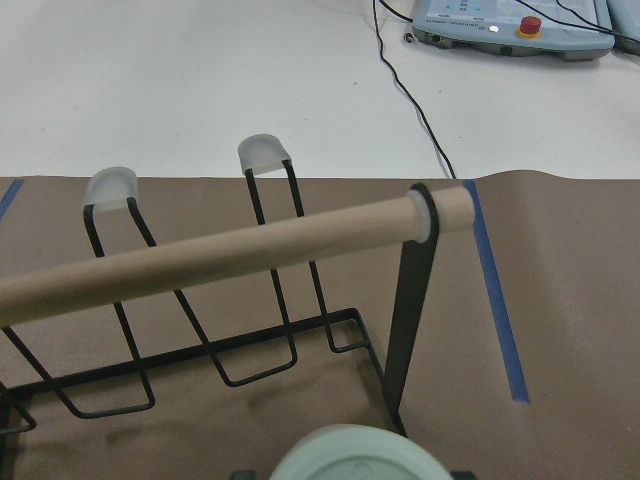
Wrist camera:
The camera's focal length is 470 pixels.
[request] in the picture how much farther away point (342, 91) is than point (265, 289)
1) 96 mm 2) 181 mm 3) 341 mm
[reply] 3)
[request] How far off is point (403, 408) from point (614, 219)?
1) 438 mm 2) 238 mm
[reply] 2)
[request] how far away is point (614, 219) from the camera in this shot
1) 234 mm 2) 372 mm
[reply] 2)
